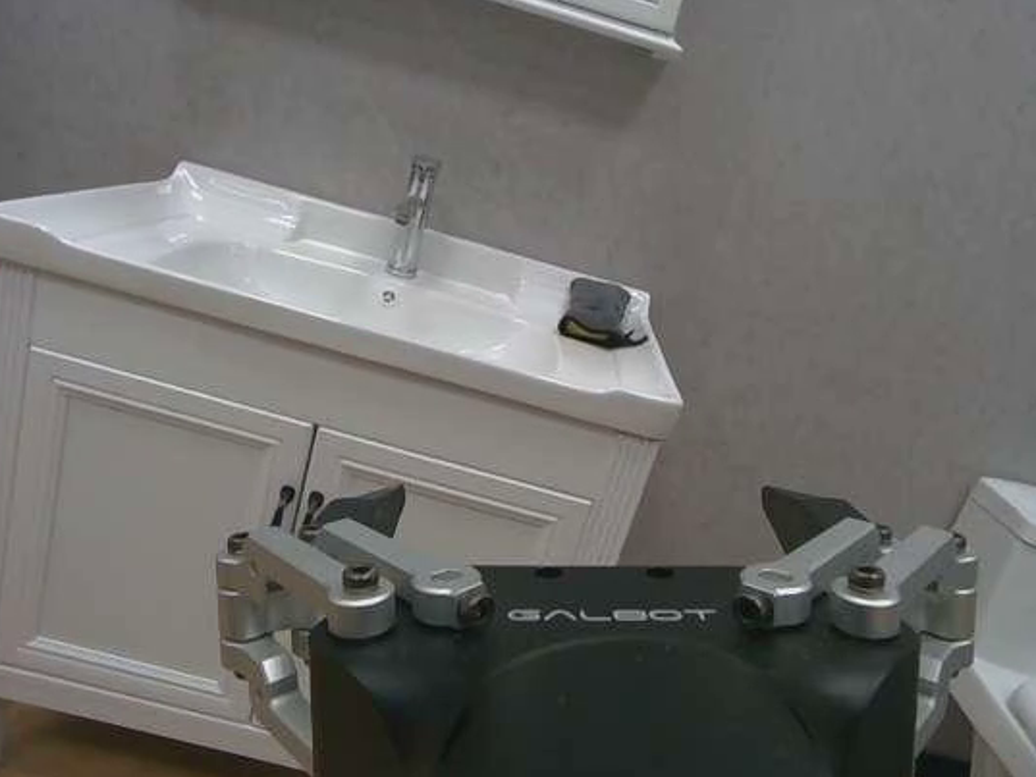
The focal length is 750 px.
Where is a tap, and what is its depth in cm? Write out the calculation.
Position in the image: (413, 211)
Edges: (397, 276), (425, 158)
Span in the image = √((425 - 397)² + (276 - 158)²) = 121 px
Actual span ≈ 18.7 cm
Distance from the camera = focal length × actual span / span in the image = 750 × 18.7 / 121 = 115.9 cm
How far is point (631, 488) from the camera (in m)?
0.84
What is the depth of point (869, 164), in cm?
118.3
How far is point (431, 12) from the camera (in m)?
1.13
